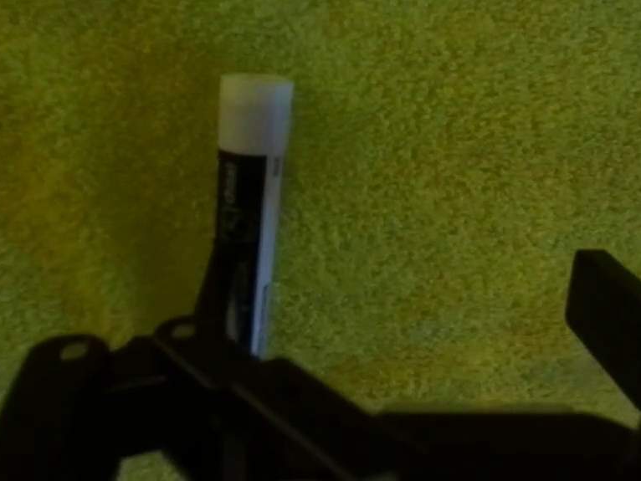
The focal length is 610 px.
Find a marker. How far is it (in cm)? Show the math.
Position in the image: (257, 94)
Opposite edges: (216, 210), (277, 217)
Size in the image = √((277 − 216)² + (217 − 210)²) = 61 px
Physical size ≈ 1.7 cm
Depth = focal length × physical size ÷ size in the image = 610 × 1.7 ÷ 61 = 17.0 cm
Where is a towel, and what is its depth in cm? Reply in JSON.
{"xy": [540, 36], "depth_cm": 17.5}
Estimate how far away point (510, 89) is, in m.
0.18
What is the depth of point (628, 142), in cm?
19.0
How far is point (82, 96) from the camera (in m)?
0.16
